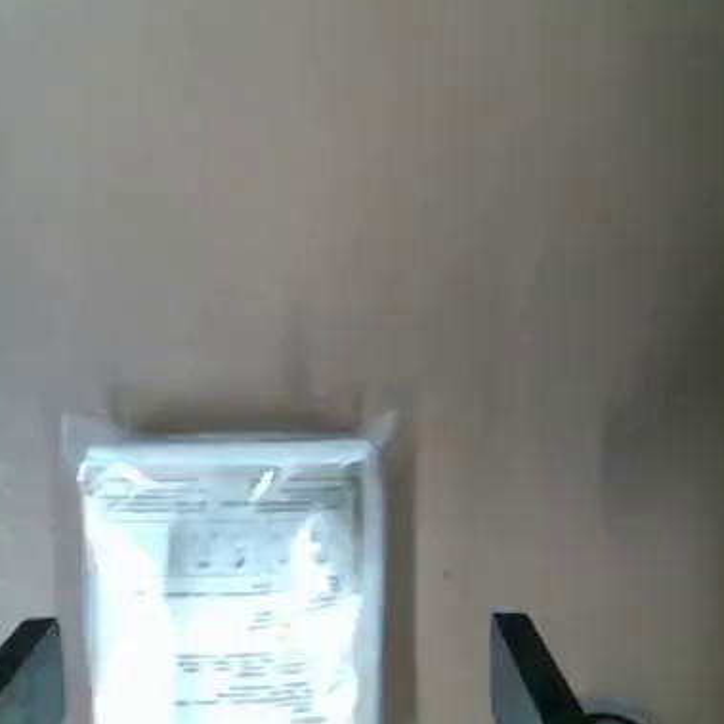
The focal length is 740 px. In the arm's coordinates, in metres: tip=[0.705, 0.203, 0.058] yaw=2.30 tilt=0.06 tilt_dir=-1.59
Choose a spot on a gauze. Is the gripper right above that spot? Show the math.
Gauze: pixel (230, 619)
Spot straight below the gripper: (296, 563)
Offset right in the picture: about -0.018 m
Offset up in the picture: about -0.014 m
Picture right, in the arm's axes = (cos(yaw), sin(yaw)) = (cos(2.30), sin(2.30)) = (-0.666, 0.746)
Picture up, in the arm's axes = (-sin(yaw), cos(yaw)) = (-0.746, -0.666)
Move = offset right * picture right + offset up * picture up = -0.018 * (-0.666, 0.746) + (-0.014) * (-0.746, -0.666) = (0.022, -0.004) m
New position = tip + move = (0.705, 0.203) + (0.022, -0.004) = (0.727, 0.199) m
Length of the move = sqrt(0.022^2 + (-0.004)^2) = 0.022 m
Lined up (within 0.02 m)? 0.022 >= 0.02, so no
